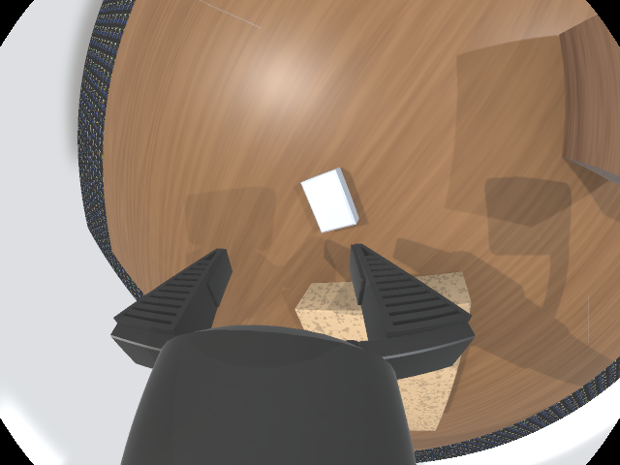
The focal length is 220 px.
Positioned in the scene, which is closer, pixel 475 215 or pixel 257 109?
pixel 475 215

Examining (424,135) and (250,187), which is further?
(250,187)

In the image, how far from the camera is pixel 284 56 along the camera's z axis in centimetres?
9.5

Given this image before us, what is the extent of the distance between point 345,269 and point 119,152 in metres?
0.286

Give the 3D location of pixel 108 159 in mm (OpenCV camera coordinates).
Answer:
(-278, -101, 211)

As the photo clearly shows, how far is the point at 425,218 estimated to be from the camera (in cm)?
10.5

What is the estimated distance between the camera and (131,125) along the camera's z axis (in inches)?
6.49

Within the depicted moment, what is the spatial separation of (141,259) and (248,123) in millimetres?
278

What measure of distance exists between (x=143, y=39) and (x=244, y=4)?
13.3cm

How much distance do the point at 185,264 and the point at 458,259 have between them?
0.240 metres

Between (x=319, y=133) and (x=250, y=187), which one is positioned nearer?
(x=319, y=133)

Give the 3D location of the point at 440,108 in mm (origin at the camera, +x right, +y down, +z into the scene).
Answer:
(60, -57, 81)

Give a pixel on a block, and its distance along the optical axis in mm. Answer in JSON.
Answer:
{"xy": [330, 201], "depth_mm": 111}

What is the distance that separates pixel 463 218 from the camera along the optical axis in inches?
3.81

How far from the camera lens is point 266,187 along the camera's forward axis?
13.4cm

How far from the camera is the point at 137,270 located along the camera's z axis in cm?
29.9

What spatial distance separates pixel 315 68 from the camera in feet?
0.306

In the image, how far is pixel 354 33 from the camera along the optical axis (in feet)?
0.256
